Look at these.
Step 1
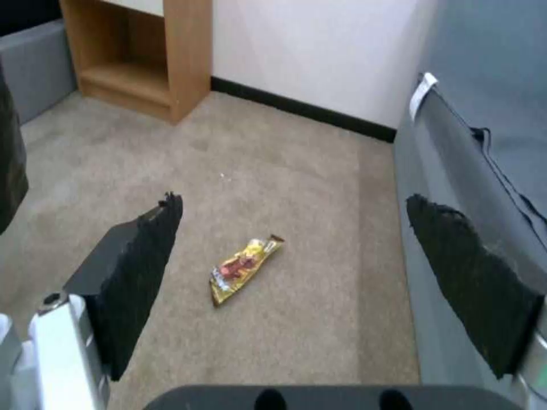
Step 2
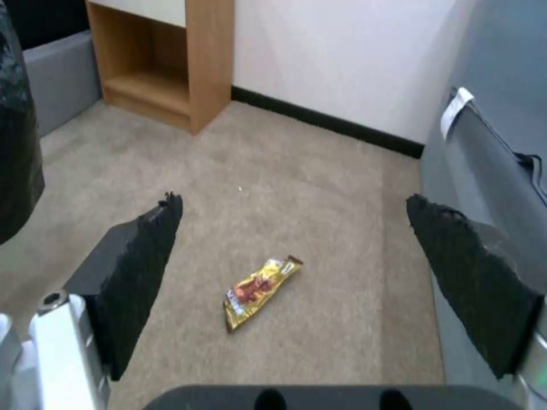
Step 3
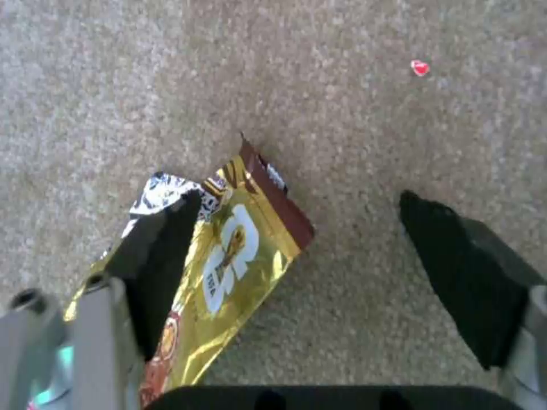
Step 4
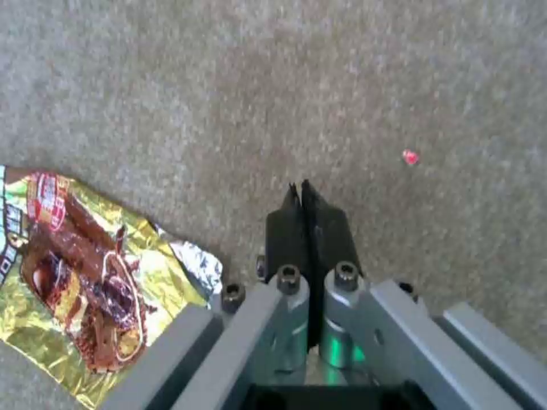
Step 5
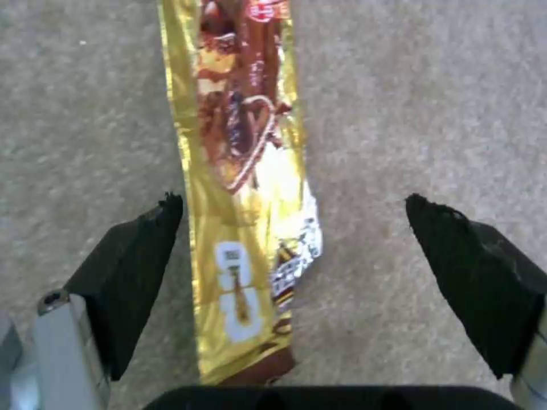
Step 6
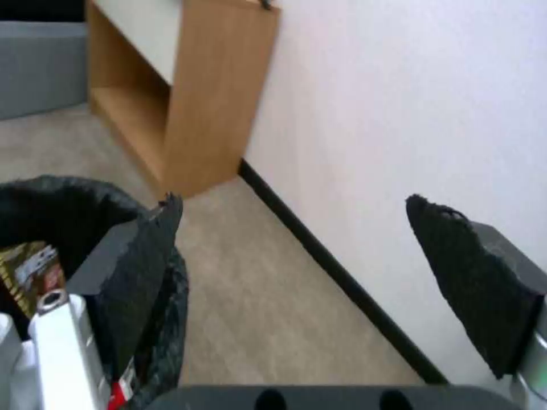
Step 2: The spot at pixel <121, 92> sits 104 cm from the camera.
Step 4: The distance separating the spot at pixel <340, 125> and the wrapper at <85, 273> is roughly 16 cm.
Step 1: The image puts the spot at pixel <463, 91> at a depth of 64 cm.
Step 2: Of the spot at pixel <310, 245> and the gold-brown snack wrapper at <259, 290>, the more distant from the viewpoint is the spot at pixel <310, 245>.
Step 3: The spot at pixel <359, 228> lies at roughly 12 cm from the camera.
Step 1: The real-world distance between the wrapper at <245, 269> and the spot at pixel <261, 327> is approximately 11 cm.
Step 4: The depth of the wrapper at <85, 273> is 16 cm.
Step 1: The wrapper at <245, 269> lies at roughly 63 cm from the camera.
